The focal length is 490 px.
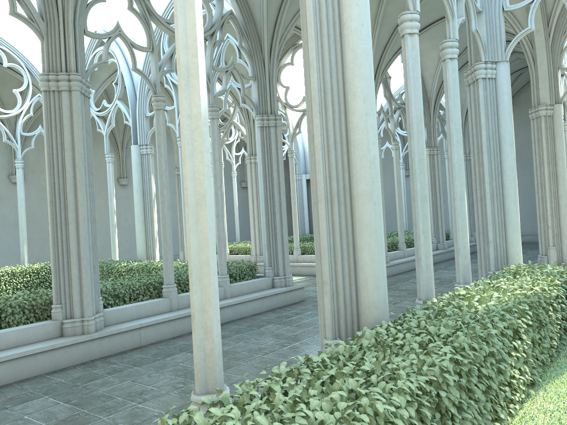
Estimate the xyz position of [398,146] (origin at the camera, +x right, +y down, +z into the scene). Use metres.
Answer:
(3.65, -2.10, 15.61)

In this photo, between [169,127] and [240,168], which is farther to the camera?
[240,168]

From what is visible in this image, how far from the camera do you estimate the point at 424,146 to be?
556cm

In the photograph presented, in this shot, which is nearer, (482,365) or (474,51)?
(482,365)

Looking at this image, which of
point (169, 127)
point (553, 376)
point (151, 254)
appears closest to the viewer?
point (553, 376)

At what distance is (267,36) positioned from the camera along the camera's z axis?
10448 mm

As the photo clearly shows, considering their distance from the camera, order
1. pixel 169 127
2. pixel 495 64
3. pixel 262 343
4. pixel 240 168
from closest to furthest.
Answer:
pixel 262 343 → pixel 495 64 → pixel 169 127 → pixel 240 168

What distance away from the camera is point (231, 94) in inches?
672

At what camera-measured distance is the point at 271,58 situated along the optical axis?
1063 centimetres

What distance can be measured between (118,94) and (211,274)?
495 inches

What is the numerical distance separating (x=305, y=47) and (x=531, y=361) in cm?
368

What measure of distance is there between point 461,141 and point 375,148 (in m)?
2.97

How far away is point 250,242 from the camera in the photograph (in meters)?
21.0

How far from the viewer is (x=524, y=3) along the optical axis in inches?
294

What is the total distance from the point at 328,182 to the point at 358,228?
455 mm

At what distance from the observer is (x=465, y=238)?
6528 millimetres

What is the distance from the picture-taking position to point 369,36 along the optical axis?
410 cm

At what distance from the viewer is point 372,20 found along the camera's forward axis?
13.1m

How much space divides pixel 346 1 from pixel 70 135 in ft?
15.2

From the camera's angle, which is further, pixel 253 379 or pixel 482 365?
pixel 253 379

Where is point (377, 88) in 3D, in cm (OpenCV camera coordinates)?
(272, -360, 1421)

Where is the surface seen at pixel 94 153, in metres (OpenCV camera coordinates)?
(-8.16, -2.58, 21.26)

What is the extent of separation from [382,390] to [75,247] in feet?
18.0
